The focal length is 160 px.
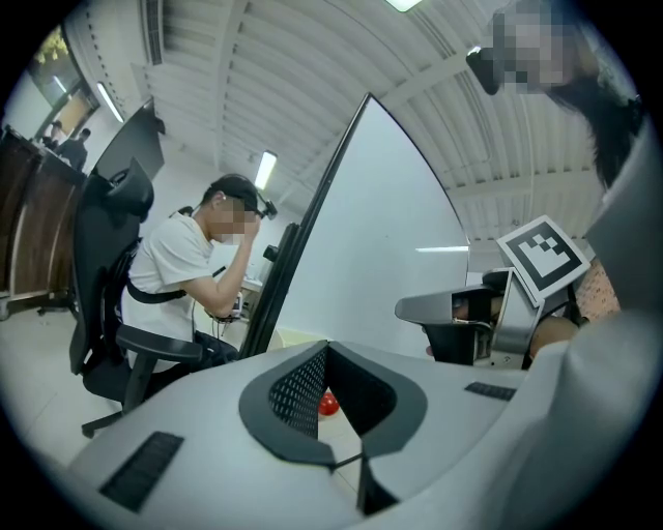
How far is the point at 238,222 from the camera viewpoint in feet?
1.735

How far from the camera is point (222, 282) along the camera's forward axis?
483mm

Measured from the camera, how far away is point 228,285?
1.590ft

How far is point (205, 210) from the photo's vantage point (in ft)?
1.601

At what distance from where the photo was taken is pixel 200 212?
48.7cm
